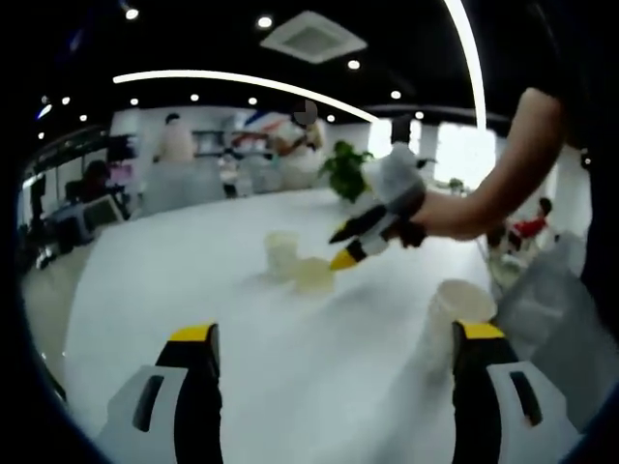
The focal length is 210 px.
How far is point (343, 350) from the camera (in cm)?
23.4
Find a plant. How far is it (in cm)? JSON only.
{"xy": [346, 170], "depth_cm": 79.6}
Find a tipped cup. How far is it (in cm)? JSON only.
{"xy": [314, 275], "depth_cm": 33.0}
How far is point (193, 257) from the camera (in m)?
0.413
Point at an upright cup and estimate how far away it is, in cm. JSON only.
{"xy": [281, 253], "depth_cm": 34.9}
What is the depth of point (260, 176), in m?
2.580
